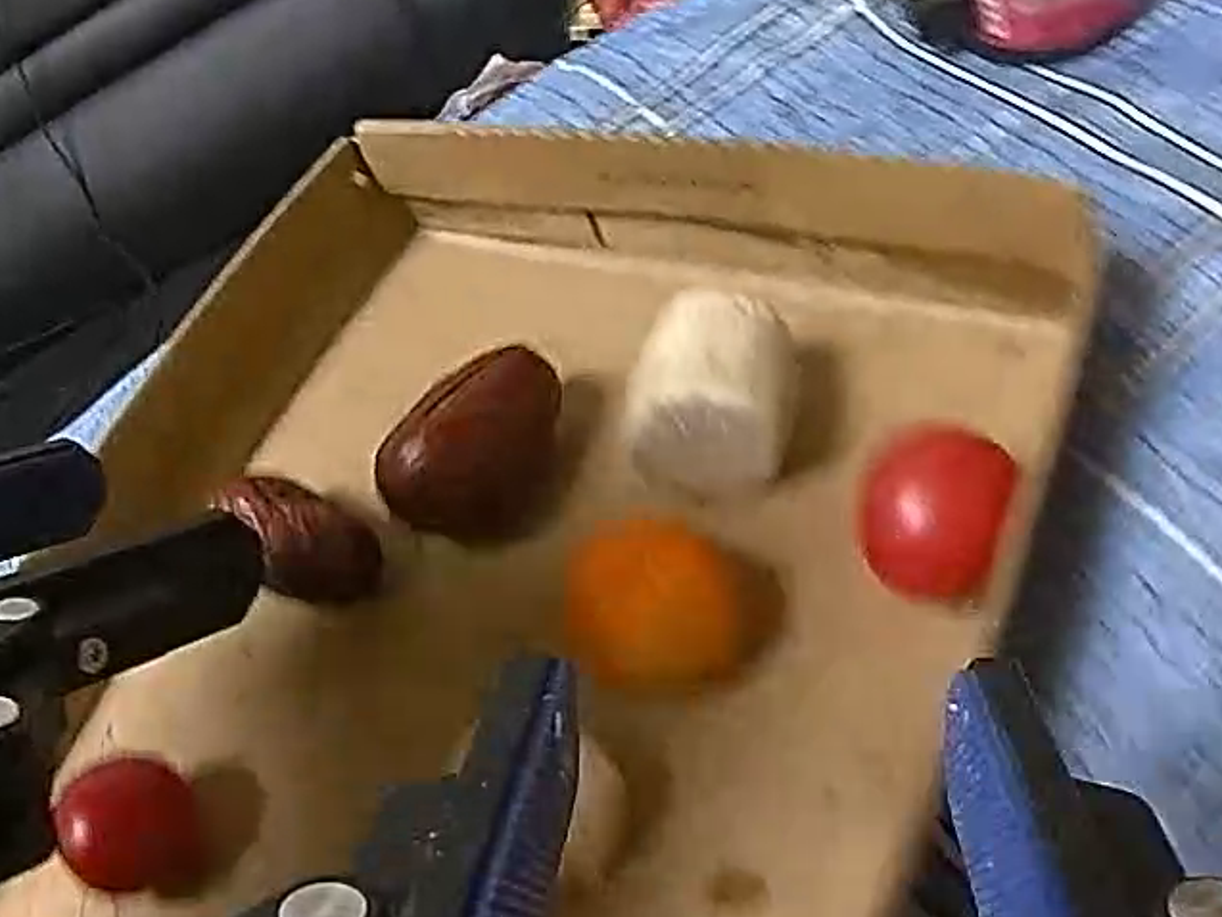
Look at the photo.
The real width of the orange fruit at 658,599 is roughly 3.5 centimeters.
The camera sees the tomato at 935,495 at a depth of 20.3 centimeters.
